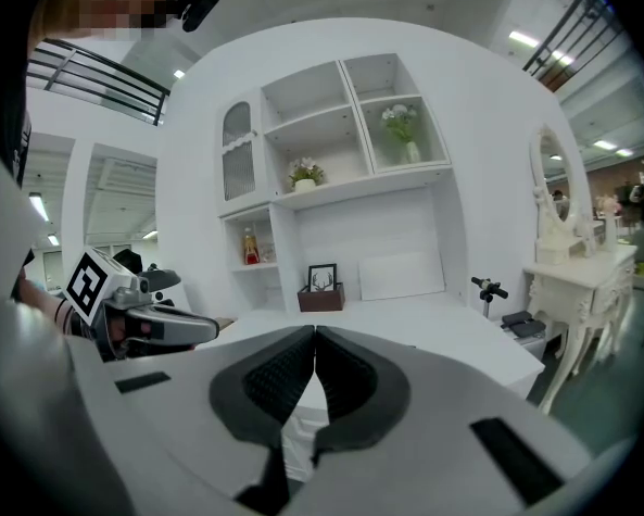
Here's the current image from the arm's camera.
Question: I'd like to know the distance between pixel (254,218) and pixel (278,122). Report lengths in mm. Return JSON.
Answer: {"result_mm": 564}

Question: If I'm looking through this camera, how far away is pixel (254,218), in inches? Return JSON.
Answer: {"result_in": 31.1}

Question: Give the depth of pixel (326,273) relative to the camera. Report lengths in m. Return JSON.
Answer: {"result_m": 0.829}

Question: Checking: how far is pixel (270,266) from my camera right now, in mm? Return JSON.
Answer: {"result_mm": 655}

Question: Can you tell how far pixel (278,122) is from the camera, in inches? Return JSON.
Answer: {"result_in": 28.5}

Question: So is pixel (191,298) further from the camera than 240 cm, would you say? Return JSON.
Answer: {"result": false}

